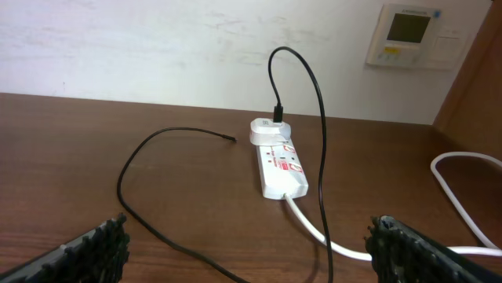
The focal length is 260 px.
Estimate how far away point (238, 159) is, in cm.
43.9
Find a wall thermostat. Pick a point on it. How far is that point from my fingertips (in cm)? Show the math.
Where the fingertips would meet: at (248, 234), depth: about 9.5 cm
Wall thermostat: at (409, 26), depth: about 54.1 cm
Forward = object depth - fingertip depth = 54.1 - 9.5 = 44.6 cm
Right of the fingertips: about 34.4 cm
Down from the fingertips: about -28.0 cm
Straight-line distance = sqrt(forward^2 + right^2 + down^2) = sqrt(44.6^2 + 34.4^2 + (-28.0)^2) = 62.9 cm
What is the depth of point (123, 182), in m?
0.359
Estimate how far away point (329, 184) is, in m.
0.408
